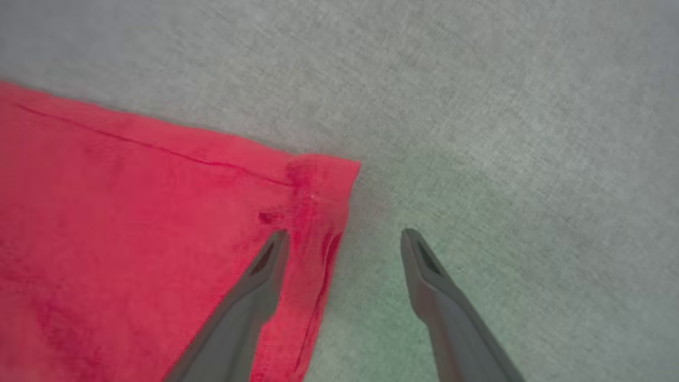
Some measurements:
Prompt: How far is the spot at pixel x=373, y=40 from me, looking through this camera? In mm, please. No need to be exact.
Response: Approximately 130 millimeters.

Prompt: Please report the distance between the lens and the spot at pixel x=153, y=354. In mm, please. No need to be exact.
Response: It's roughly 116 millimeters from the lens.

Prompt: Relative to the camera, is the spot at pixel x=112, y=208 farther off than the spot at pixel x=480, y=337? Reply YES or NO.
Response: YES

